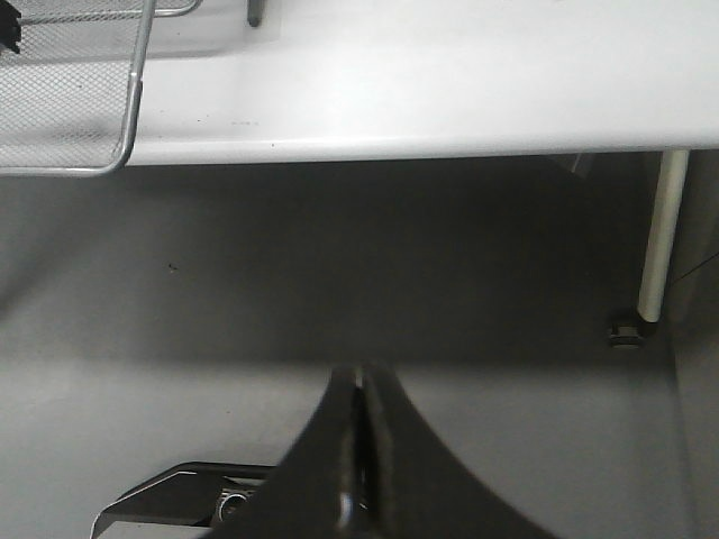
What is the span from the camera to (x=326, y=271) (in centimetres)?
118.0

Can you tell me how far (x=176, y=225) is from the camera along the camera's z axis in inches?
49.77

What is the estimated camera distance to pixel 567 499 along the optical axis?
3.220 feet

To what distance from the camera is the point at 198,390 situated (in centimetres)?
114.6

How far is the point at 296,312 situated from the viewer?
1.17 meters

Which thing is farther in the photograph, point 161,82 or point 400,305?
point 400,305

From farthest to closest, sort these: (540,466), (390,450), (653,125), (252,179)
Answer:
(252,179) > (540,466) > (653,125) > (390,450)

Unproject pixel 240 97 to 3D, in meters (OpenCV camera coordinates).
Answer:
(-0.091, -0.126, 0.439)

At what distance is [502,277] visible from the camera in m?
1.12

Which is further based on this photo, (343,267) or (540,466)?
(343,267)

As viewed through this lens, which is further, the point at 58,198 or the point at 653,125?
the point at 58,198

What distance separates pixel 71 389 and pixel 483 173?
38.31 inches

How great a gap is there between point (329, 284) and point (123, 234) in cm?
50.4

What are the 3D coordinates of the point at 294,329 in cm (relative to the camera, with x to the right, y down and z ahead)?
(-12.8, 15.3, 115.7)

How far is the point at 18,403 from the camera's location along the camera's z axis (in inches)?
46.80

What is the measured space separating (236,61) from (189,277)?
33.27 inches

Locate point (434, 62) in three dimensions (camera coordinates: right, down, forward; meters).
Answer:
(0.061, -0.151, 0.431)

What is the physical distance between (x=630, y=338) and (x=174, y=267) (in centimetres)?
95.1

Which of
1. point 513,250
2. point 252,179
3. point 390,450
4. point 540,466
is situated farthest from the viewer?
point 252,179

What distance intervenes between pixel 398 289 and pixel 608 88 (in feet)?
2.51

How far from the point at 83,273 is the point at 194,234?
26.9 centimetres

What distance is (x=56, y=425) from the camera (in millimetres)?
1160

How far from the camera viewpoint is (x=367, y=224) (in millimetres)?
1189
